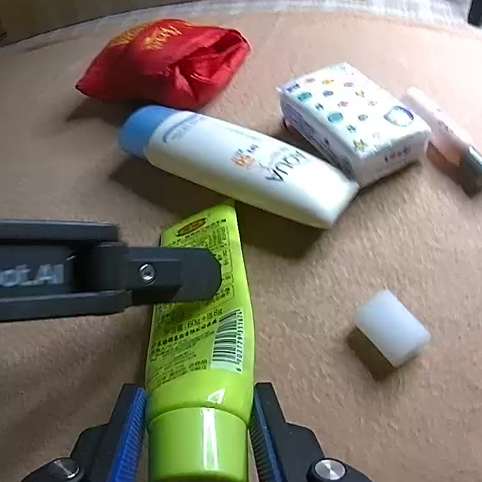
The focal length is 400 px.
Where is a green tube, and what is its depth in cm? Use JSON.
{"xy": [198, 384], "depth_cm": 11.0}
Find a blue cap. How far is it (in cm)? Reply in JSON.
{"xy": [142, 125], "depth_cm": 23.2}
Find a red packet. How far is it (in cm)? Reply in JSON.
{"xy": [177, 64], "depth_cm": 24.4}
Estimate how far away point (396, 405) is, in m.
0.148
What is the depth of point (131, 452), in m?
0.091
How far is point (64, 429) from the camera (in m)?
0.190
